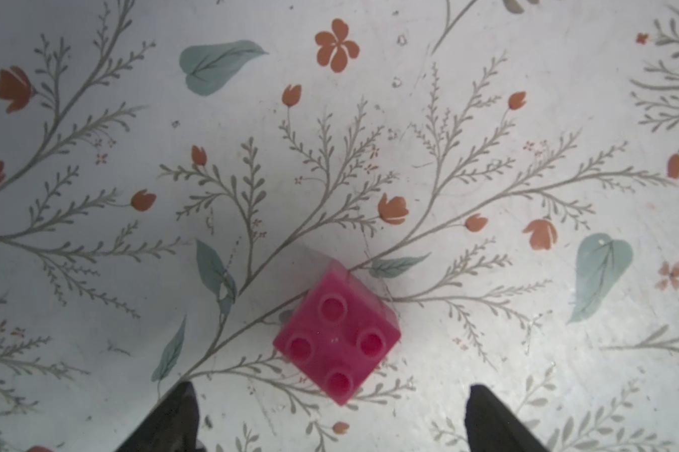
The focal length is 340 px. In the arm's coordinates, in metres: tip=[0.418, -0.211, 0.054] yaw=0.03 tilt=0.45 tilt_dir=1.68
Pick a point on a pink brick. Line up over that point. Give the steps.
Pink brick: at (337, 343)
Spot straight below the gripper: (344, 376)
Gap right in the image ≈ -0.003 m
Gap up in the image ≈ 0.010 m
Image right, in the arm's axes = (cos(yaw), sin(yaw)) = (cos(0.03), sin(0.03)) = (1.000, 0.030)
Image up, in the arm's axes = (-sin(yaw), cos(yaw)) = (-0.030, 1.000)
Move = gap right × image right + gap up × image up = -0.003 × (1.000, 0.030) + 0.010 × (-0.030, 1.000) = (-0.003, 0.010) m
New position = tip + move = (0.418, -0.211) + (-0.003, 0.010) = (0.415, -0.201) m
Distance to move = √((-0.003)² + 0.010²) = 0.010 m
Lined up already (within 0.02 m)? 0.010 < 0.02, so yes
